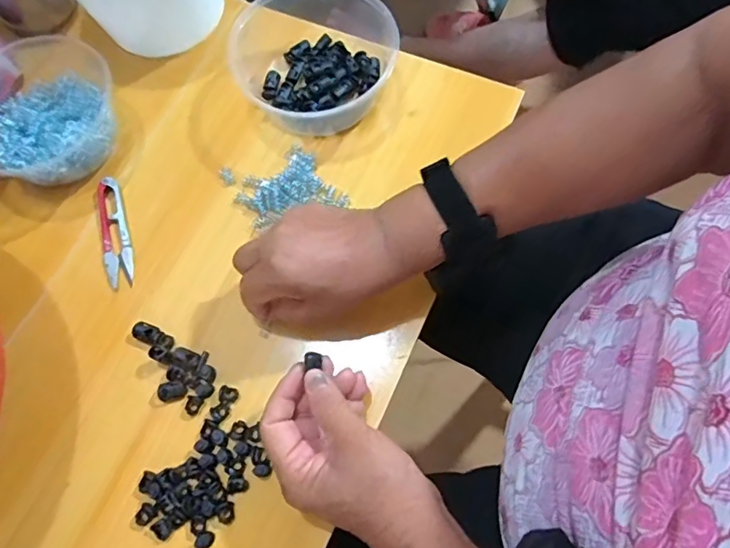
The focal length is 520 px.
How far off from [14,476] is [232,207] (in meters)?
0.264

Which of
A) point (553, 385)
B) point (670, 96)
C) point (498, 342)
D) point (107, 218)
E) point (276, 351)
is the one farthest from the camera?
point (498, 342)

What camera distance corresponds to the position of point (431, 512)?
30.2 centimetres

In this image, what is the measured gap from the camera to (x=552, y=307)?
0.594 m

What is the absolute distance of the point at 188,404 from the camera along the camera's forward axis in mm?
397

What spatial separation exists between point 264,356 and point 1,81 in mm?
366

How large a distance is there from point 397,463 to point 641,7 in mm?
803

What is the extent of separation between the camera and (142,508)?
0.372m

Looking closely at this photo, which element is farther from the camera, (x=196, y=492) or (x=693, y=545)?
(x=196, y=492)

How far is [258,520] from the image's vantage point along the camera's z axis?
1.206ft

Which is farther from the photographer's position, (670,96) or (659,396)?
(670,96)

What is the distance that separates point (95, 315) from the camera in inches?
16.80

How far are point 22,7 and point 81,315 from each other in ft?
1.051

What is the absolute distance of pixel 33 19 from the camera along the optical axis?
525 millimetres

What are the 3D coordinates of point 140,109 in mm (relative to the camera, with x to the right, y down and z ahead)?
(-217, -159, 506)

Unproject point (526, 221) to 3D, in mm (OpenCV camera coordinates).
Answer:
(104, -33, 336)

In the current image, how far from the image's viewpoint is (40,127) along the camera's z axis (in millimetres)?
459

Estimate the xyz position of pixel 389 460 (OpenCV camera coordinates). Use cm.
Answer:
(1.5, 11.1, 31.2)

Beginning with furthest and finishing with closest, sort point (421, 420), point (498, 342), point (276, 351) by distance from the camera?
point (421, 420), point (498, 342), point (276, 351)

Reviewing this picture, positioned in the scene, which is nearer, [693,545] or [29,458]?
[693,545]

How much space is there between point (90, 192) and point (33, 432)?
0.206m

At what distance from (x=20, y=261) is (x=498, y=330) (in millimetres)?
486

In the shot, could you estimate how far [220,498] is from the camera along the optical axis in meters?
0.371
